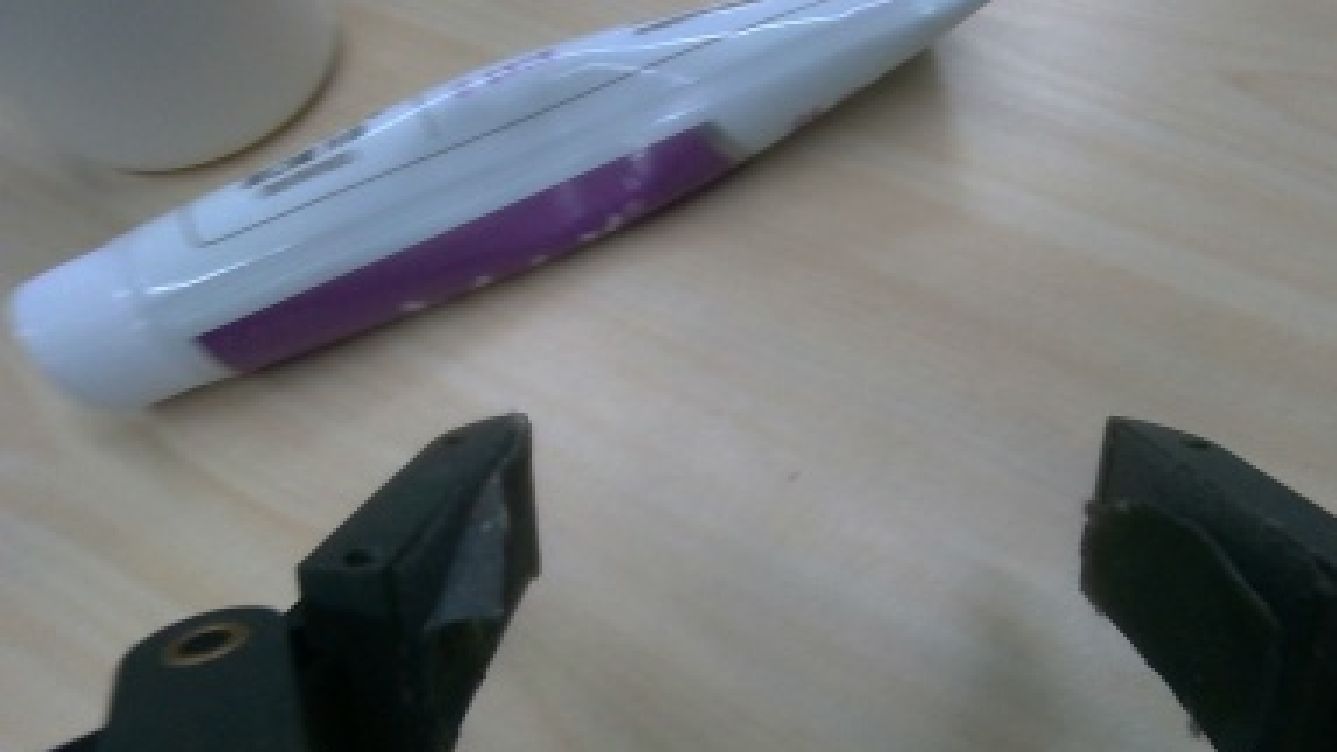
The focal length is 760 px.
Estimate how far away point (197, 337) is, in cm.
13.2
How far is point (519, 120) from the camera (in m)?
0.140
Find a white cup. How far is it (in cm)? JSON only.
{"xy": [155, 75], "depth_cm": 15.4}
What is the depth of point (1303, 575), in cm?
6.5
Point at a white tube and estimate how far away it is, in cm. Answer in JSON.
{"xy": [512, 166], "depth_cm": 14.1}
